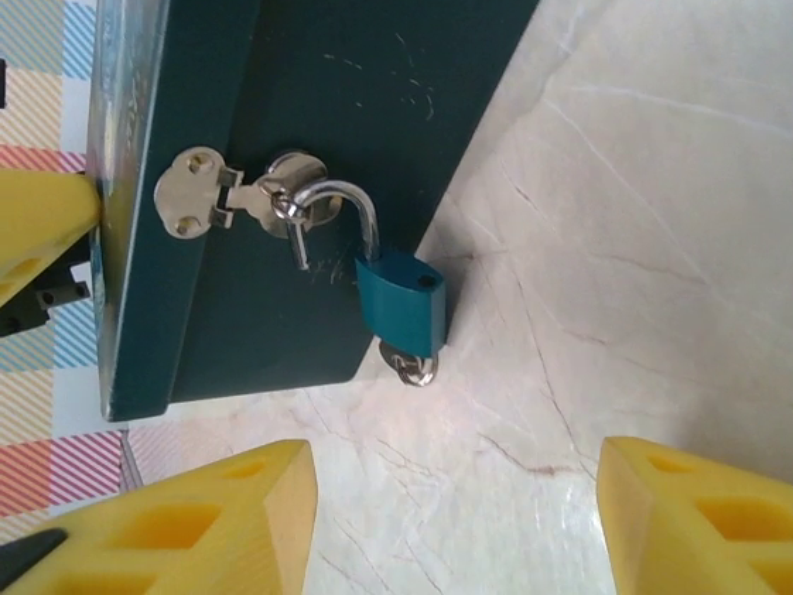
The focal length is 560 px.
From which side of the photo should a sideways-moving cover start so that the padlock seen at <399, 305> stays visible longer than the silver hasp seen at <214, 199>, left or right?
Answer:
Left
Sorting the image centre and the silver hasp seen at <214, 199> by x descending, which comes first, the object or the centre?
Answer:
The centre
